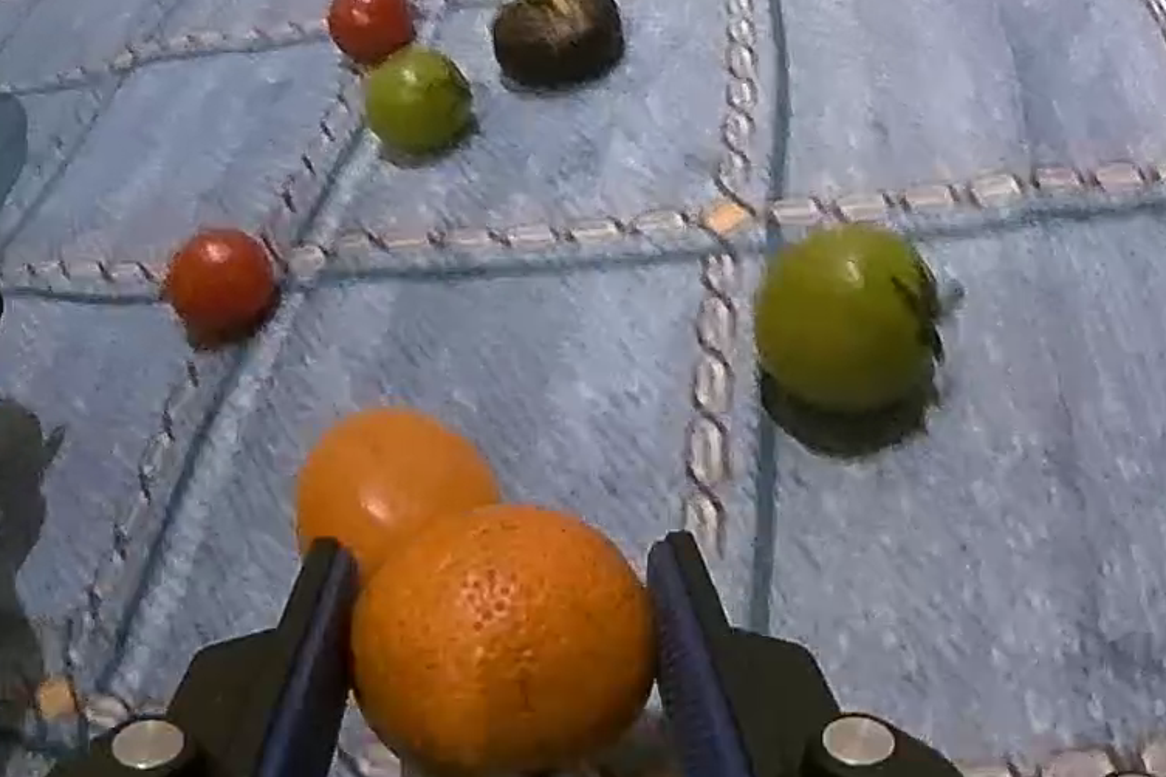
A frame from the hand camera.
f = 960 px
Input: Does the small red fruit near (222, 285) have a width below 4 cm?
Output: Yes.
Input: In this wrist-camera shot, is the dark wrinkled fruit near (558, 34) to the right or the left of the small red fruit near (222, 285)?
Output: Right.
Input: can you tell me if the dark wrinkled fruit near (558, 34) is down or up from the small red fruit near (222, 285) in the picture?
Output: Up.
